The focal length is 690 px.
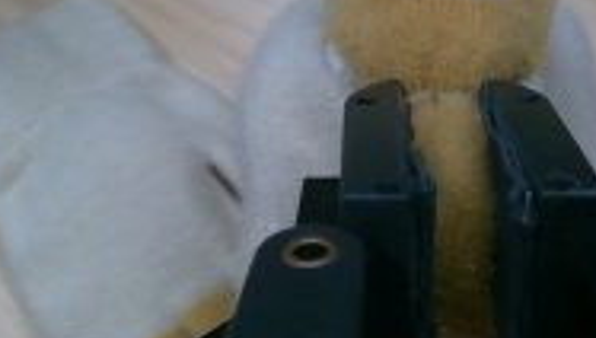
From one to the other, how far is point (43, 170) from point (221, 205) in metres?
0.061

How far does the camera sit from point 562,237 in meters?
0.074

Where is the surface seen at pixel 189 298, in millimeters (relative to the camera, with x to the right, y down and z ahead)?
(-30, 37, 210)

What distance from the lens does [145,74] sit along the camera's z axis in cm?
25.0

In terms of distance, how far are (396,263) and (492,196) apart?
0.020 metres

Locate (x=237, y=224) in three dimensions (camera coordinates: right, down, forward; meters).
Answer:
(-0.018, 0.017, 0.220)

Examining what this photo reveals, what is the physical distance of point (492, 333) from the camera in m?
0.093

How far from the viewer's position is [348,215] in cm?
7.7

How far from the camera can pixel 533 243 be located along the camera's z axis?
0.075 m

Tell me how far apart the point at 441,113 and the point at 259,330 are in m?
0.054

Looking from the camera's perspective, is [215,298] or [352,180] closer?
[352,180]

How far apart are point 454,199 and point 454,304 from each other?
14 mm

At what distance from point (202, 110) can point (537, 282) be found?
181 millimetres

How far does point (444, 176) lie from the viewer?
93mm

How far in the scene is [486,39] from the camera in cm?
12.2

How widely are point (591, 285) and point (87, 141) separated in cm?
19.3

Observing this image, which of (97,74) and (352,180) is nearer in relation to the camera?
(352,180)

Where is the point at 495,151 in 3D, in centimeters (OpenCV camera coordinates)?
(2.6, -0.2, 8.9)

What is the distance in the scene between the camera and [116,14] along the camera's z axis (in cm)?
27.5

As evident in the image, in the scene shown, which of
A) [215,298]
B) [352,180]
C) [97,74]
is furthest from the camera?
[97,74]

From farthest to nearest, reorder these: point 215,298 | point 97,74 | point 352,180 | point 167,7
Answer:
point 167,7 > point 97,74 > point 215,298 > point 352,180

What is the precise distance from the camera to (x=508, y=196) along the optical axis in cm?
8.1
